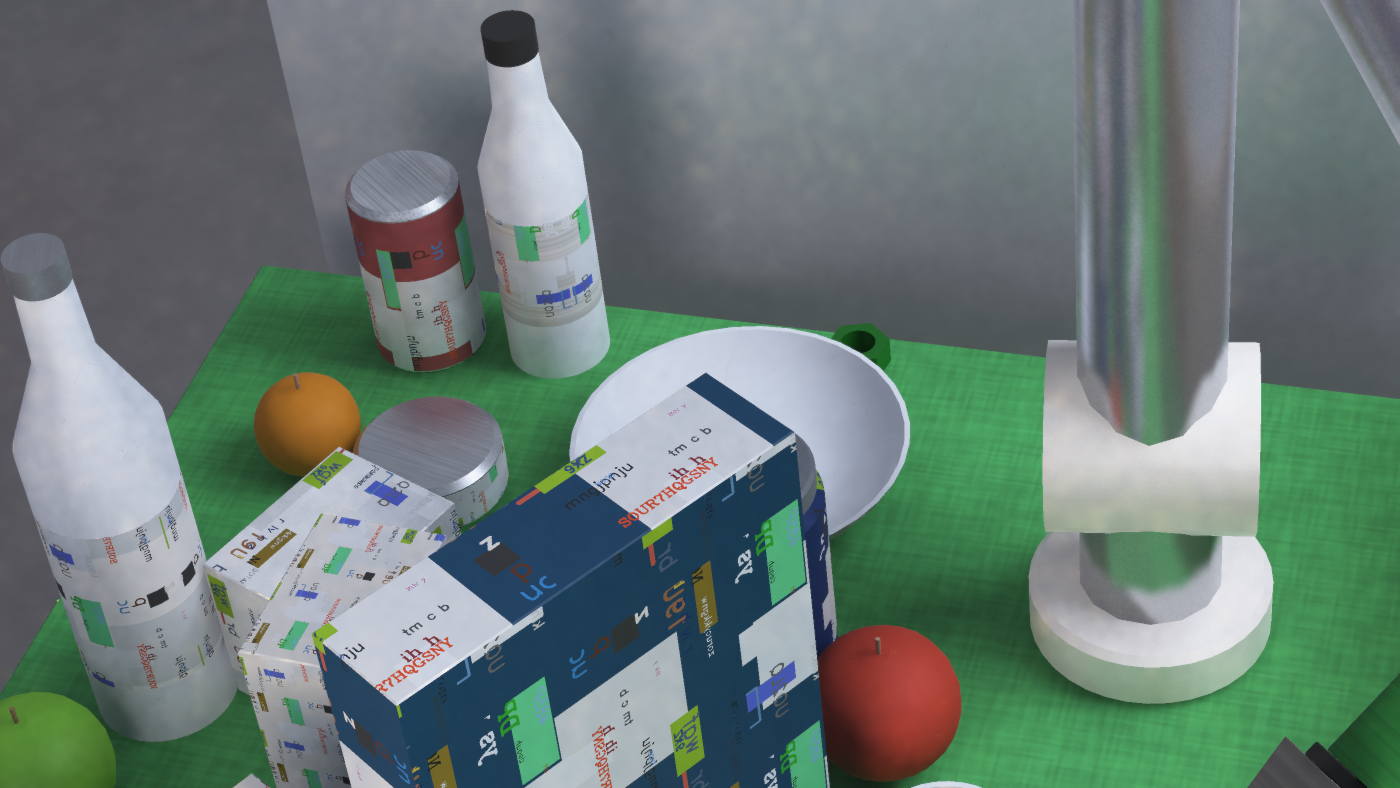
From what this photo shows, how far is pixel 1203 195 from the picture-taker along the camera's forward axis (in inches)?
52.25

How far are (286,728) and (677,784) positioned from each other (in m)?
0.204

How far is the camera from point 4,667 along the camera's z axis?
268.0 centimetres

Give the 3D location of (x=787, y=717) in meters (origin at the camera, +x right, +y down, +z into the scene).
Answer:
(0.040, 0.147, 1.342)

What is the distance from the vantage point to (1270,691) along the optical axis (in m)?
1.509

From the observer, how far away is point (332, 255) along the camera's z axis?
197.0cm

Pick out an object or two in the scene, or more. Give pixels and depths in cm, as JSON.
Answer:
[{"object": "bottle", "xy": [113, 515], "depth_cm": 144.8}]

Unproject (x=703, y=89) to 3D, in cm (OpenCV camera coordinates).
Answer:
(0.2, -18.4, 178.6)

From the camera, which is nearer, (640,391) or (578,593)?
(578,593)

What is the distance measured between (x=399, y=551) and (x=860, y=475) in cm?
33.2

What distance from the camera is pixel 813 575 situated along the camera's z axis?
4.787 feet

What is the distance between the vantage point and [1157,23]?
4.131ft

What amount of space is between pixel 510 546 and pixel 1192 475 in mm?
381

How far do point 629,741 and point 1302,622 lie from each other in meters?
0.443

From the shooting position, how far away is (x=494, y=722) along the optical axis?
1196mm

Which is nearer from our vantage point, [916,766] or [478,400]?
[916,766]

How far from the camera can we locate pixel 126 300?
3.063 metres

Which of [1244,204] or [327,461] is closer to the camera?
[327,461]
